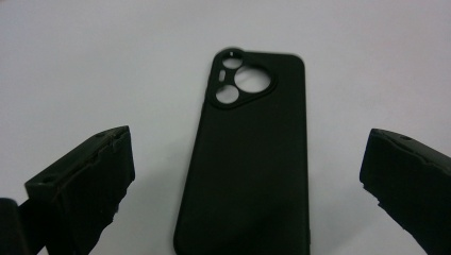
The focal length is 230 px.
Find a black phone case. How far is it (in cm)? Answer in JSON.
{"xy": [243, 215], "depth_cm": 13.7}
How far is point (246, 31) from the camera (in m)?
0.23
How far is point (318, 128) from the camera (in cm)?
17.0
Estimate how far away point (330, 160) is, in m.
0.16
